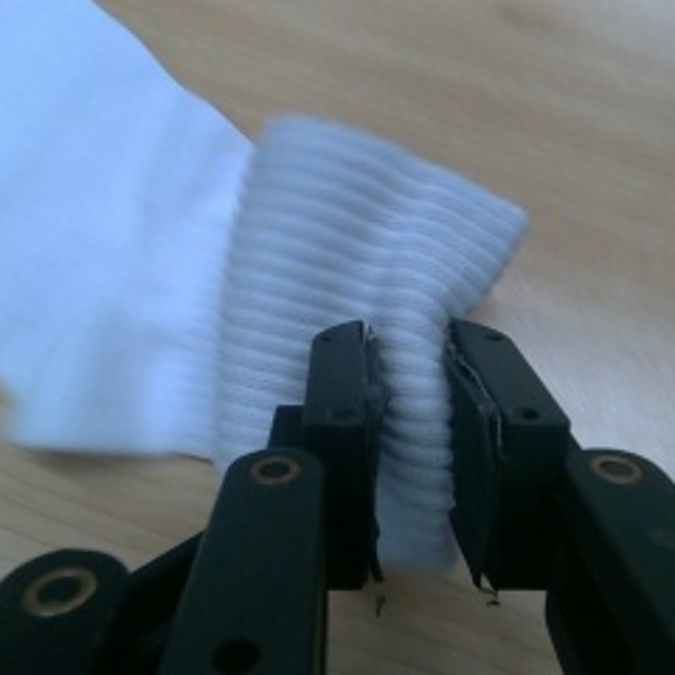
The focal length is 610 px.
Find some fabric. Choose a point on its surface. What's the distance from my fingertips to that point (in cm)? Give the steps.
Where the fingertips would meet: pixel (401, 372), depth ≈ 11.2 cm
Fabric: pixel (142, 293), depth ≈ 15.1 cm
Forward = object depth − fingertip depth = 15.1 − 11.2 = 3.9 cm
Right of the fingertips ≈ -6.1 cm
Down from the fingertips ≈ -1.7 cm
Straight-line distance = √(forward² + right² + down²) = √(3.9² + (-6.1)² + (-1.7)²) = 7.4 cm
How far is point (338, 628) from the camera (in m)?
0.13
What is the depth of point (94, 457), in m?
0.14
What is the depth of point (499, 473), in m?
0.07
